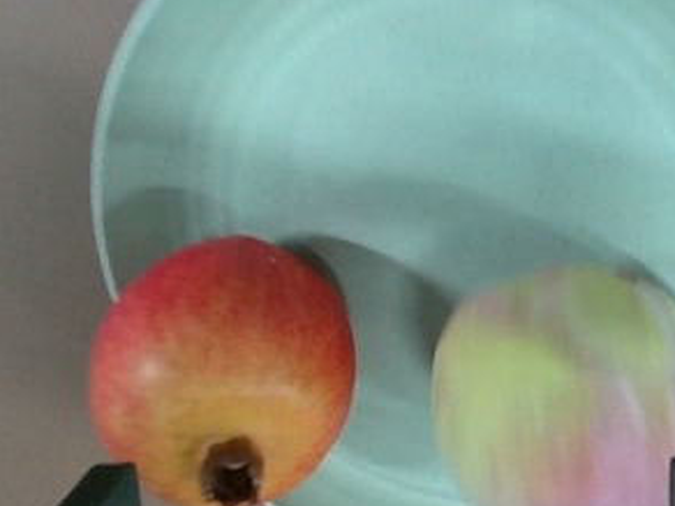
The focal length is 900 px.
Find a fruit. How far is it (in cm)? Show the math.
Position in the image: (225, 354)
Opposite edges: (134, 281), (318, 466)
Span in pixels = sqrt((318 - 134)^2 + (466 - 281)^2) = 261 px
True span: about 7.3 cm
Depth = focal length * true span / span in pixels = 900 * 7.3 / 261 = 25.2 cm
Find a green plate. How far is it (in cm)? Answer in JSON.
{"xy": [447, 72], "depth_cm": 26.4}
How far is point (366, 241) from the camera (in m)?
0.287
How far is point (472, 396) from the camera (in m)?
0.245
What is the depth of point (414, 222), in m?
0.281
